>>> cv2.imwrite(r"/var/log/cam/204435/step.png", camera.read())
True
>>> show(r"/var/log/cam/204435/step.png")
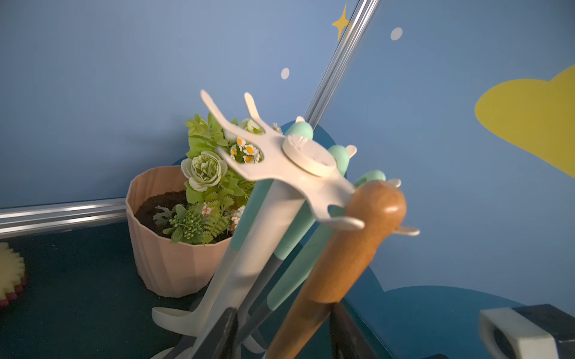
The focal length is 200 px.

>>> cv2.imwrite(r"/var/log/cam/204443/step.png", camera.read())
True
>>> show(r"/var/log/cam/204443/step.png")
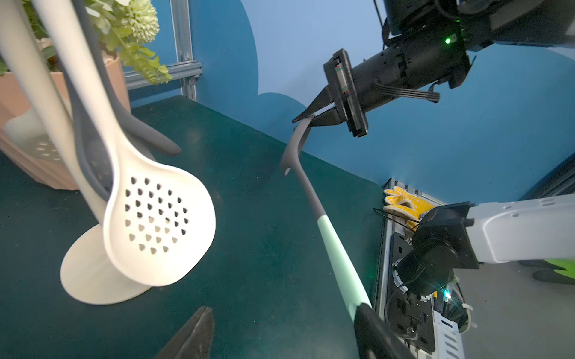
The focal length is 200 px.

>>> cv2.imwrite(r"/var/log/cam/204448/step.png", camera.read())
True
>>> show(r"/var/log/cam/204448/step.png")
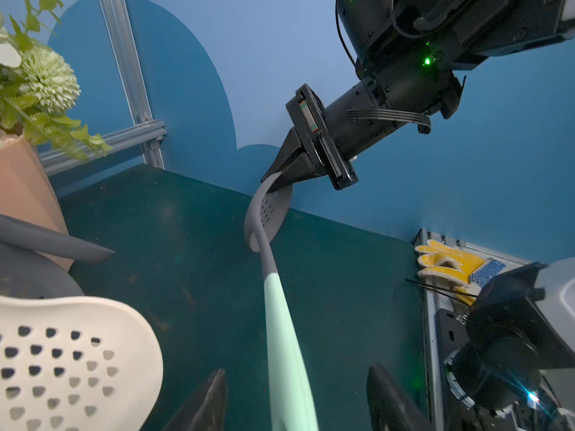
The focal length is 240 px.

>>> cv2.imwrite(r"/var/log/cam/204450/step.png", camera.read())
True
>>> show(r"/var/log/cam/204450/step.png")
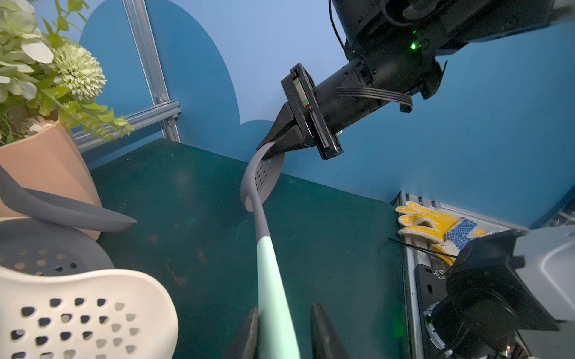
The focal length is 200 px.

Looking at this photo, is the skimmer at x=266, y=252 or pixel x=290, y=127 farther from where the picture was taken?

Pixel x=290, y=127

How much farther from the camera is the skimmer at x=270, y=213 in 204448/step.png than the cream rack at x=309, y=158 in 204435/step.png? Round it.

8 in

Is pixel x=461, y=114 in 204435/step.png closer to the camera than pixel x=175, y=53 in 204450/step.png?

Yep

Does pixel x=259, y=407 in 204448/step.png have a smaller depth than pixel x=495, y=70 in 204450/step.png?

Yep

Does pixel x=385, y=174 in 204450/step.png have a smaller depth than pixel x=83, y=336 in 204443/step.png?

Nope

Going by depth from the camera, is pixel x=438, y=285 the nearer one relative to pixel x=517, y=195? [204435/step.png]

Nope

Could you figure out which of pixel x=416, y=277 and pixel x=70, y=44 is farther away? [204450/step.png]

Pixel x=416, y=277

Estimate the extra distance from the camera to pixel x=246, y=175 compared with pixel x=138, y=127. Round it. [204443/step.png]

Approx. 10 in

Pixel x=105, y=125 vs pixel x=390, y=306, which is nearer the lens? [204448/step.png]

Pixel x=390, y=306

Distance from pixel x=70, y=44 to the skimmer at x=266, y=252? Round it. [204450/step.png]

Approx. 13 in

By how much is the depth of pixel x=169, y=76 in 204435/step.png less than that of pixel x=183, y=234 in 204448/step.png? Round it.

4 in

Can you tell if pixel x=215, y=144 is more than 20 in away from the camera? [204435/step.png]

Nope

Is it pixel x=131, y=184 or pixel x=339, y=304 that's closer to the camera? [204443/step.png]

Pixel x=131, y=184

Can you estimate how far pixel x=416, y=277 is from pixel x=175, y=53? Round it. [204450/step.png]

Approx. 28 in

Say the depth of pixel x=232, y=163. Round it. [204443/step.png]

Approx. 19 in

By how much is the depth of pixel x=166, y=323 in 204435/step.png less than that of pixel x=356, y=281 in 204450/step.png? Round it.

4 in

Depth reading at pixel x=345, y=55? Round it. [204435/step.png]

Approx. 21 in

